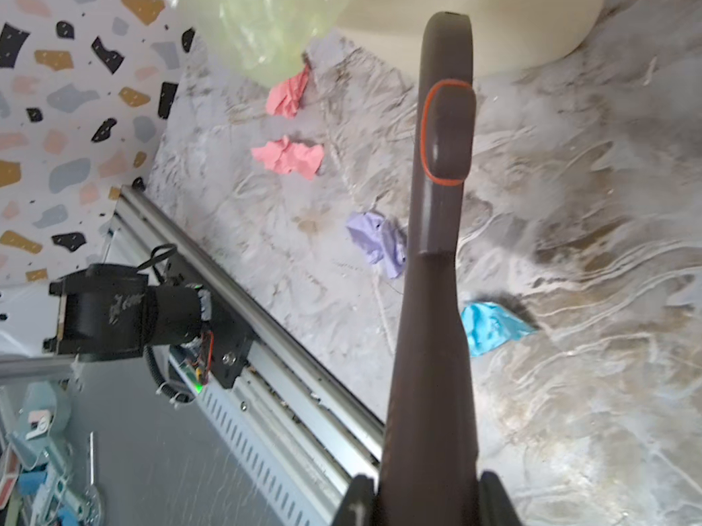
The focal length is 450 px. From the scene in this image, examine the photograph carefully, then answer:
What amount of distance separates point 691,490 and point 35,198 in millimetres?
832

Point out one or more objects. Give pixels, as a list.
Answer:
- brush handle (431,328)

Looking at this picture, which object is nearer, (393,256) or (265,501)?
(393,256)

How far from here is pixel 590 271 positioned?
27.8 cm

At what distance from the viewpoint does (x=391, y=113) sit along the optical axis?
1.352 feet

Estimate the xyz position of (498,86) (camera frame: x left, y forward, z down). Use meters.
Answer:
(-0.117, 0.336, -0.130)

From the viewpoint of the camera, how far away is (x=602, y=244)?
0.274 metres

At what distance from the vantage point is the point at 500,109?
1.094ft

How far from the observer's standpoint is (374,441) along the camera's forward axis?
15.51 inches

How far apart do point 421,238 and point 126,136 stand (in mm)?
736

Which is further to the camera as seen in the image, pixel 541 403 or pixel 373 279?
pixel 373 279

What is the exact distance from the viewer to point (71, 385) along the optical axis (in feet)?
2.731

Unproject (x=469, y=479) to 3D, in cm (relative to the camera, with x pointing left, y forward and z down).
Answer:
(-2.3, 8.6, 3.9)

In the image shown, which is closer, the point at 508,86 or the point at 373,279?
the point at 508,86

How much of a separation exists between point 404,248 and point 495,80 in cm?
14.7

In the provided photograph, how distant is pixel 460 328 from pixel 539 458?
22.7 cm

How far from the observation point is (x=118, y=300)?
0.480 m

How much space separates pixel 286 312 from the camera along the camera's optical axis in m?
0.486
